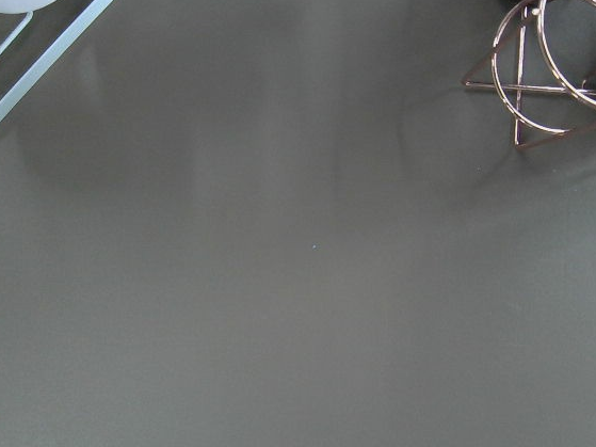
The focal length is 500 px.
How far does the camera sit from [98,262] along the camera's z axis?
35.2cm

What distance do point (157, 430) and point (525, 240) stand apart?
0.29 meters

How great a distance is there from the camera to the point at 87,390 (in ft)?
1.15

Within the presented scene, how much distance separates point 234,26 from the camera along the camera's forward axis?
1.161 feet

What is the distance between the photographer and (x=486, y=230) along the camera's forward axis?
0.35 metres

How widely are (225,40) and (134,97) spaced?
2.98 inches

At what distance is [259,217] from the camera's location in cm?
35.2

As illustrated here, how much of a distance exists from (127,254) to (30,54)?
153 mm

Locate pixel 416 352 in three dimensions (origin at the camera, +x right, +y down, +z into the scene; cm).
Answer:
(8.5, 9.2, 35.2)

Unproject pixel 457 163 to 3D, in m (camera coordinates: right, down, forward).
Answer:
(0.115, -0.043, 0.353)

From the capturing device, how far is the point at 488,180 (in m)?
0.35

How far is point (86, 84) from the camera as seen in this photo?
35.3 cm

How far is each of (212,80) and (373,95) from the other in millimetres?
115

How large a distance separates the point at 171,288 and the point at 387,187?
16.9 cm

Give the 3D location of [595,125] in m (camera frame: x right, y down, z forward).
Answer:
(0.213, -0.070, 0.349)

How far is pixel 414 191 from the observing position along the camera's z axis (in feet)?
1.16

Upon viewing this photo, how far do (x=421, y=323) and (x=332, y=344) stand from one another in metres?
0.07

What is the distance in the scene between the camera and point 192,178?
353 mm
